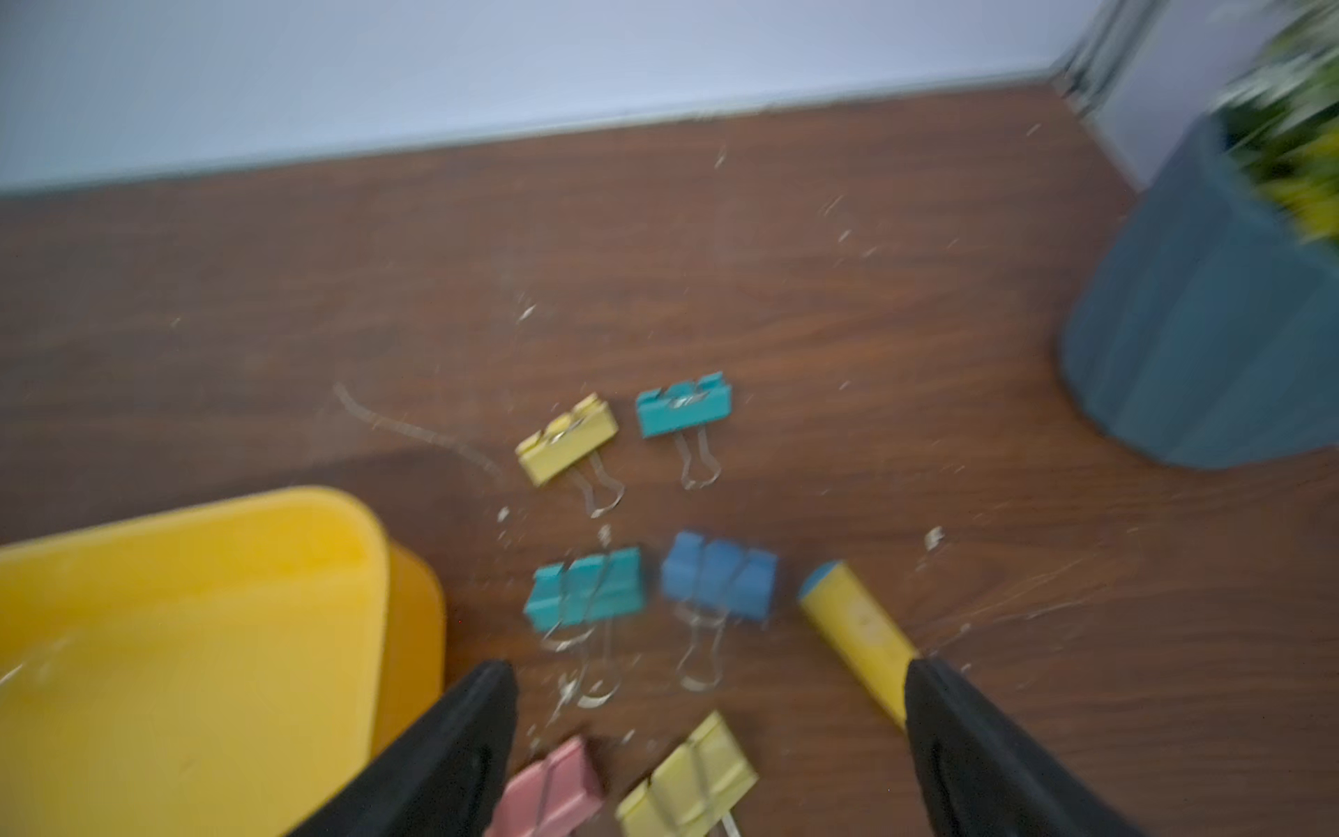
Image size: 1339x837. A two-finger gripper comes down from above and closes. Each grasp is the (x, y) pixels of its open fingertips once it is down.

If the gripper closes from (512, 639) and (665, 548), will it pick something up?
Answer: No

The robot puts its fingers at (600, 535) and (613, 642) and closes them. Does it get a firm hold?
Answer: Yes

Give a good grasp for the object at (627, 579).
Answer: [[594, 544], [609, 634]]

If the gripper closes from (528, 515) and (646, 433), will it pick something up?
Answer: No

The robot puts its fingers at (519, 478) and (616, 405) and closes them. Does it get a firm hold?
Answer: Yes

